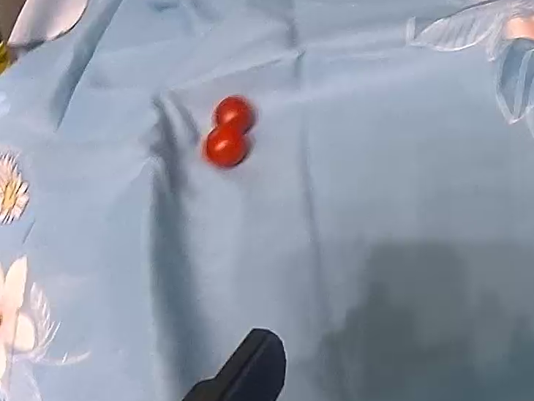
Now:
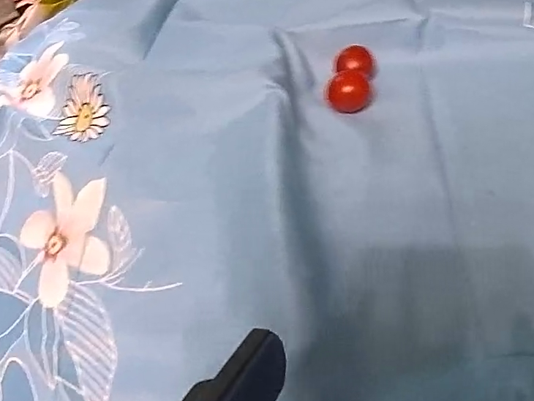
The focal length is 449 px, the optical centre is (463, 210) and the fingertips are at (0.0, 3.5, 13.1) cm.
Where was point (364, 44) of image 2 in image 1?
[241, 93]
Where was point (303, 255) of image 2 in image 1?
[170, 327]
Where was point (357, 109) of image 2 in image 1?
[235, 163]
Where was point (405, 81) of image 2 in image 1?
[283, 124]
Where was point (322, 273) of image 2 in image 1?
[193, 340]
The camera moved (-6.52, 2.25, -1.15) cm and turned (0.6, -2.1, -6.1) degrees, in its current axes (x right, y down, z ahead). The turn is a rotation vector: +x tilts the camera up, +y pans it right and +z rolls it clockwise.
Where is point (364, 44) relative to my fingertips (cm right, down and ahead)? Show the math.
In image 1: (241, 93)
Lens distortion: too large to triangulate
Estimated depth ≈ 30.6 cm
Right of the camera ≈ -7.2 cm
Down from the camera ≈ -12.1 cm
Offset = (right, down, depth) − fingertips = (-7.2, -12.1, 30.6) − (0.0, 3.5, 13.1) = (-7.2, -15.6, 17.5) cm
Between the fingers? no
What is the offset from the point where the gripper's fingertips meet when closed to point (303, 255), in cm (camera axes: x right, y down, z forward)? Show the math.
In image 1: (170, 327)
Lens distortion: too large to triangulate
Estimated depth ≈ 19.3 cm
Right of the camera ≈ -7.3 cm
Down from the camera ≈ 2.0 cm
Offset = (right, down, depth) − fingertips = (-7.3, 2.0, 19.3) − (0.0, 3.5, 13.1) = (-7.3, -1.5, 6.2) cm
Between the fingers? no
